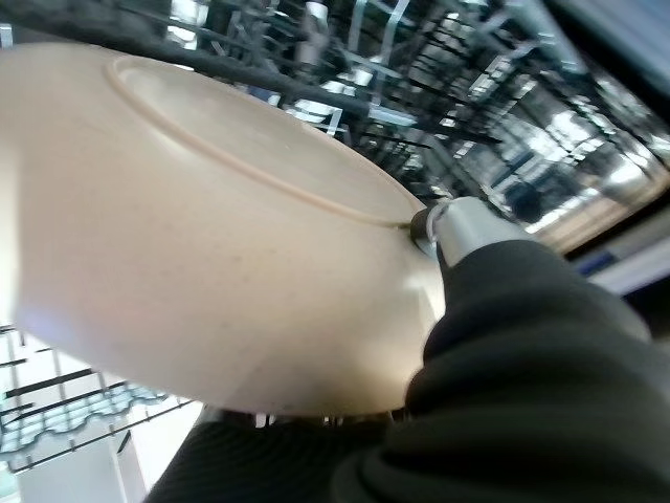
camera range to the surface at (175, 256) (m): 0.06
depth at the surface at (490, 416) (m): 0.04
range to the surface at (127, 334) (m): 0.06
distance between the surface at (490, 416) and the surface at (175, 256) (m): 0.06
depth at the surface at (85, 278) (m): 0.06
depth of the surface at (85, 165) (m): 0.06
